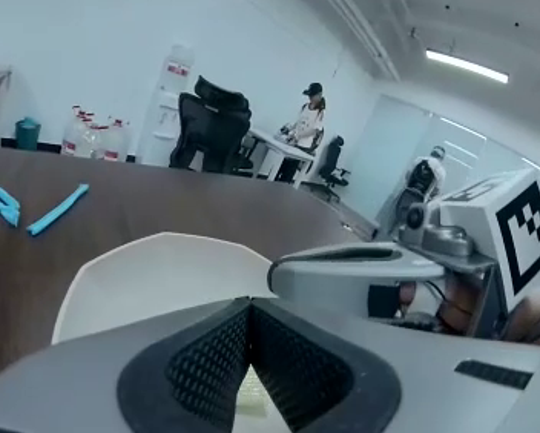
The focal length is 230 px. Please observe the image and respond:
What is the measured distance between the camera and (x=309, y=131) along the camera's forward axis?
298.4cm

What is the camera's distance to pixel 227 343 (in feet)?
0.293

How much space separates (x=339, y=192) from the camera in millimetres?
5432

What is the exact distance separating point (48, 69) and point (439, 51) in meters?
5.322

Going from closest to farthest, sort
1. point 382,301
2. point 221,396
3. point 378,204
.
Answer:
point 221,396 < point 382,301 < point 378,204

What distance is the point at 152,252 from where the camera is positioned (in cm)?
28.2

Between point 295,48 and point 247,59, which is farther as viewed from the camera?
point 295,48

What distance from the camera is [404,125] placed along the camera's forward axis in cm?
455.7

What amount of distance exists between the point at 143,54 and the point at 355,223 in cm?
426.8

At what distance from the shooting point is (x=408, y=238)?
17.4 centimetres

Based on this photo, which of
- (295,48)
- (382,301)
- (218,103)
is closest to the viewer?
(382,301)

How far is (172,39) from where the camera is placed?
1.865 meters

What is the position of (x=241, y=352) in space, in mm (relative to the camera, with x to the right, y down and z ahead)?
(-12, 63, 101)

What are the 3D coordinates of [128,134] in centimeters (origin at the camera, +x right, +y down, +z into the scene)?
(-137.9, -78.2, 192.5)

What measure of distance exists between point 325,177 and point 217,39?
3.643 metres

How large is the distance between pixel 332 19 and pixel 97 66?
3.644 metres

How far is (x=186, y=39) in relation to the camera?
195.3cm

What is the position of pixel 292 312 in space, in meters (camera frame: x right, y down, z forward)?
(0.010, 0.040, 0.096)

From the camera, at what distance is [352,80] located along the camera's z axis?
423.2 cm

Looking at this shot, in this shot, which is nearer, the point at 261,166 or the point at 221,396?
the point at 221,396

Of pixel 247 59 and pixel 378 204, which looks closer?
pixel 247 59

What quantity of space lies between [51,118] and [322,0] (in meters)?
4.064

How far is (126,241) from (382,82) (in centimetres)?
619.5
